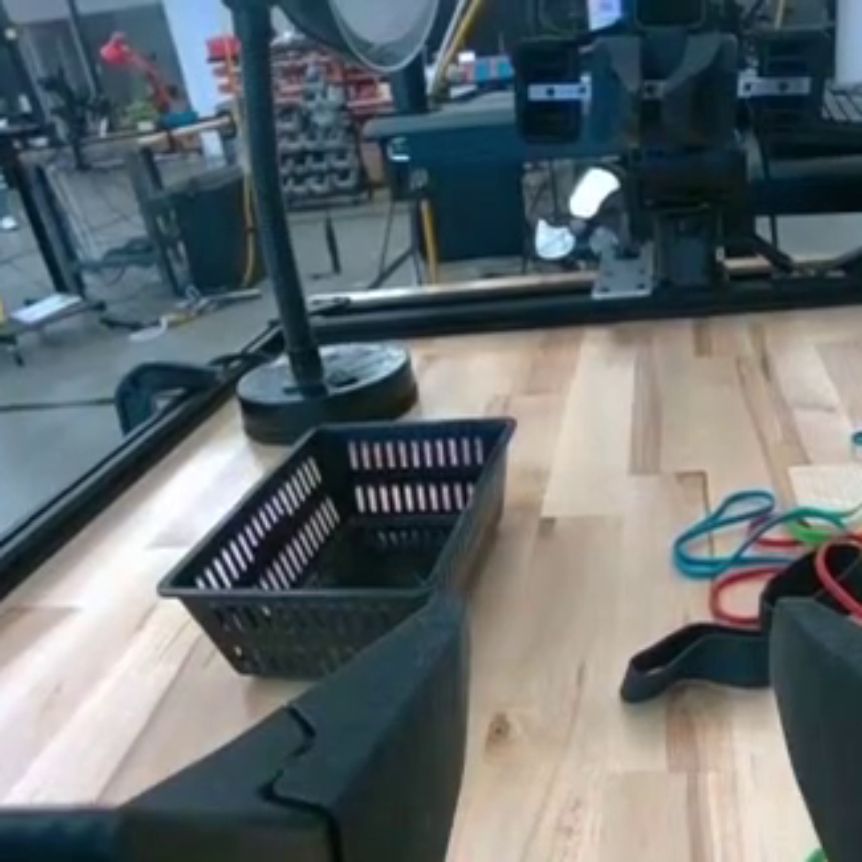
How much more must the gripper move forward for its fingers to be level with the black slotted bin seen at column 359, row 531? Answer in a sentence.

In the pointing direction, the distance still to close between the jaws and the black slotted bin seen at column 359, row 531 is 13.9 in.

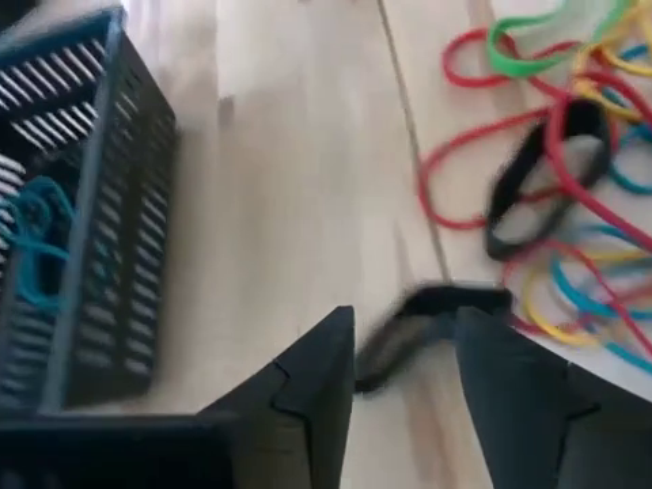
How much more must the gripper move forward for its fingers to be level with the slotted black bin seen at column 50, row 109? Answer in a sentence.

In the pointing direction, the distance still to close between the jaws and the slotted black bin seen at column 50, row 109 is 4.5 in.

